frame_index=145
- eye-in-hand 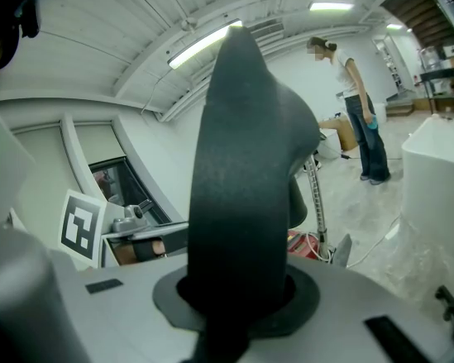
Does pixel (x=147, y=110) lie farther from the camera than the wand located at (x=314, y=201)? yep
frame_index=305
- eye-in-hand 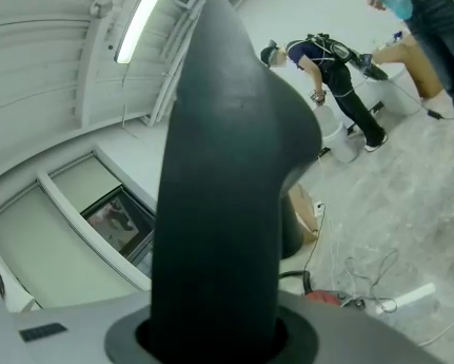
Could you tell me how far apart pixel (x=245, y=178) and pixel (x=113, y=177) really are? 2.37m
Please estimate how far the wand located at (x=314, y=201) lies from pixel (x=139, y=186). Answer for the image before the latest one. 2.12m
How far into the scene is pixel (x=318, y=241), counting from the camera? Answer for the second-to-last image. 0.40m
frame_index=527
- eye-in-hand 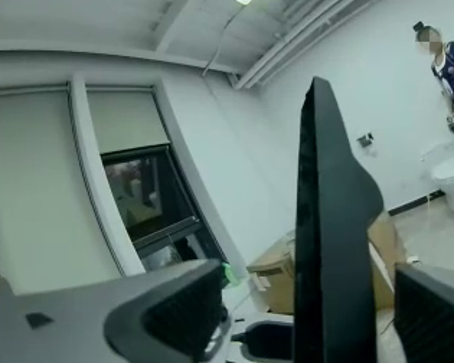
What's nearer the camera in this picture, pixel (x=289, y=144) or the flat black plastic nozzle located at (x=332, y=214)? the flat black plastic nozzle located at (x=332, y=214)
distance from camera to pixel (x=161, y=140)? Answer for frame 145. 2.25m
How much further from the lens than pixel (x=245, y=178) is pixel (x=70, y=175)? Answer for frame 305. 1.41m
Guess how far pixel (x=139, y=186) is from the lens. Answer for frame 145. 1.72m
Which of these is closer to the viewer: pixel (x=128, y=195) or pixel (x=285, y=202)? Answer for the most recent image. pixel (x=128, y=195)
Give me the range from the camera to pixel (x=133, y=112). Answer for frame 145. 1.85m
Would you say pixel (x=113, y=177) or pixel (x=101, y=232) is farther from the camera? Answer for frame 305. pixel (x=113, y=177)
